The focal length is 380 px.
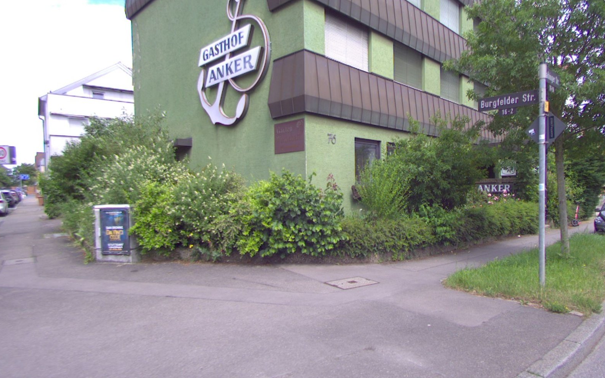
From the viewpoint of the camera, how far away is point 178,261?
774 cm

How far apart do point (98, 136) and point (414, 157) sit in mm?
11624

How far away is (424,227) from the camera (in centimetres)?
870

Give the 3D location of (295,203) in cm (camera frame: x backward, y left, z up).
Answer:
(-725, 13, -26)

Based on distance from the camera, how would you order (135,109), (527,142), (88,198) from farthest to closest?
(135,109) → (88,198) → (527,142)

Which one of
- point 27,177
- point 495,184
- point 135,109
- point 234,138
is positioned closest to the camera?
point 234,138

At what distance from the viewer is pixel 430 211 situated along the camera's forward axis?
9.31 m

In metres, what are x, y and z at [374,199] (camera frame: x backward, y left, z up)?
(-8.52, -1.62, -0.23)

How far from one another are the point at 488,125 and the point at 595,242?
14.2ft

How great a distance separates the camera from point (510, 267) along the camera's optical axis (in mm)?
6898

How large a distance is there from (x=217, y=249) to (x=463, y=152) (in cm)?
664

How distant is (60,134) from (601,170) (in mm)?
32975

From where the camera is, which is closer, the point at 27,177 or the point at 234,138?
the point at 234,138

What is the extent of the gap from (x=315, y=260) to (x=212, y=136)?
280 inches

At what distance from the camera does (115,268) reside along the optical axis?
7.25 m

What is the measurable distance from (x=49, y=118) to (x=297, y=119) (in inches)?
857

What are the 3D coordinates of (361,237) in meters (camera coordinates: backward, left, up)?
(-7.63, -1.19, -0.94)

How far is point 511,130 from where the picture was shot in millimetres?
7542

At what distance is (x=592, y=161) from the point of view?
2159cm

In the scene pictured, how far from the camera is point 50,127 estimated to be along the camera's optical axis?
24860 mm

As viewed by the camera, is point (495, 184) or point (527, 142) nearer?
point (527, 142)

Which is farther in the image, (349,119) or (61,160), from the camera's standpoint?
(61,160)

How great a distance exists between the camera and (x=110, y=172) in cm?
783
